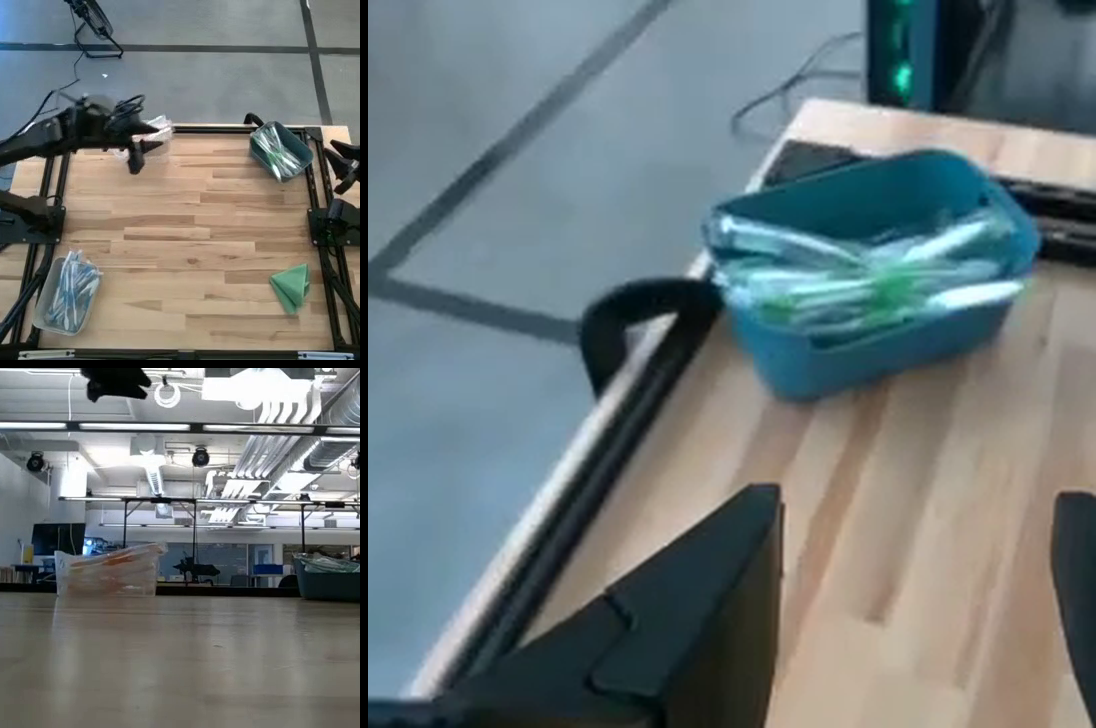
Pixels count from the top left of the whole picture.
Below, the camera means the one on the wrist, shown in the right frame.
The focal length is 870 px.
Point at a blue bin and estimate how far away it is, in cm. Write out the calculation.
Location: (834, 368)
Edges: (728, 313), (1030, 217)
Span in pixels = √((1030 - 728)² + (313 - 217)²) = 317 px
Actual span ≈ 21.3 cm
Distance = focal length × actual span / span in pixels = 870 × 21.3 / 317 = 58.5 cm
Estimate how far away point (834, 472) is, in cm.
53.8
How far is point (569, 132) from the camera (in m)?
2.555
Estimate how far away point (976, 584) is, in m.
0.483
